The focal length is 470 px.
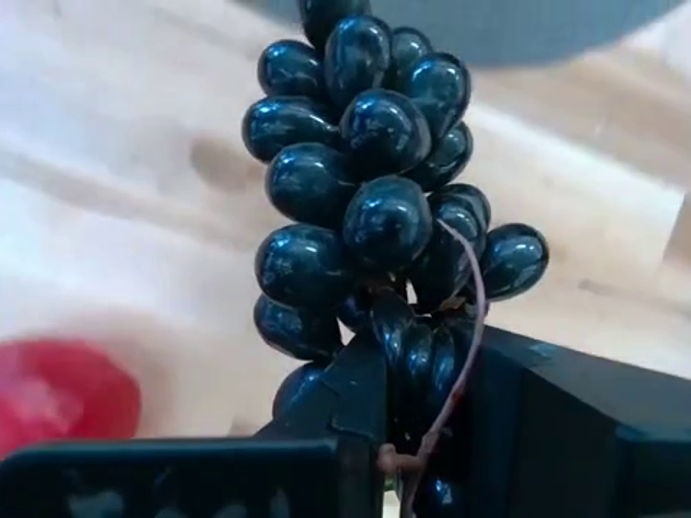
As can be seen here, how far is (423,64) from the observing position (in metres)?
0.106

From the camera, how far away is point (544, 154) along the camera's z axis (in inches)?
8.17

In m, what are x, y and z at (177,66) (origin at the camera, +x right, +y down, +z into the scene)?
(-0.067, -0.077, 0.189)

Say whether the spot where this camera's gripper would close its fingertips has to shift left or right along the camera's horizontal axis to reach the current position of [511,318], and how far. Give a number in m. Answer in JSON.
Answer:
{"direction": "right", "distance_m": 0.060}

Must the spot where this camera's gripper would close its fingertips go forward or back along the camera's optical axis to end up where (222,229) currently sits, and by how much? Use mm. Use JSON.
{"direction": "forward", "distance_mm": 85}

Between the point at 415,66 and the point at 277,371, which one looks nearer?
the point at 415,66

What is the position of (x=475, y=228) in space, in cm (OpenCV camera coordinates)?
(2.9, -0.7, 10.1)

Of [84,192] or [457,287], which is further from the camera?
[84,192]

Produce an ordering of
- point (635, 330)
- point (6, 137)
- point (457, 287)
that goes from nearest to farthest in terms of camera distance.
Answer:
point (457, 287) → point (6, 137) → point (635, 330)

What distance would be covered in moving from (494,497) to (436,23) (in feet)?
0.624

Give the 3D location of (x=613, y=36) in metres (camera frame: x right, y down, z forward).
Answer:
(0.124, -0.103, 0.208)

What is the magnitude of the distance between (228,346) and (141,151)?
0.086 meters

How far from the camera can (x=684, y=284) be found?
0.218 metres

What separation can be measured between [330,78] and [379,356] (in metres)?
0.064

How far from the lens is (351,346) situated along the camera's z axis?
0.087 metres

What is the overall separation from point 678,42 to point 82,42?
0.263 m

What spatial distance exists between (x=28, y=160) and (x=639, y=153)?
264 mm

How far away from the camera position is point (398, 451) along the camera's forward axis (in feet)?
0.278

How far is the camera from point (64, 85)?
0.185 meters

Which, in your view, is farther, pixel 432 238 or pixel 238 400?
pixel 238 400

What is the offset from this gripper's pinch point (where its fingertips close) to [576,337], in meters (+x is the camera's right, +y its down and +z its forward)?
(0.092, 0.018, 0.104)

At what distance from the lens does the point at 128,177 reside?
0.189 metres

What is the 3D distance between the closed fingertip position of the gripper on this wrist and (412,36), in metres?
0.072

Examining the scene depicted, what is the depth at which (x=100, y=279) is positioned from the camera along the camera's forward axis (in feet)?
0.622

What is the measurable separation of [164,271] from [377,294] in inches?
4.84

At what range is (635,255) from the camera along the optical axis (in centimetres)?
21.4

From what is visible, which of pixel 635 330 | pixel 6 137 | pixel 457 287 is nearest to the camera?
pixel 457 287
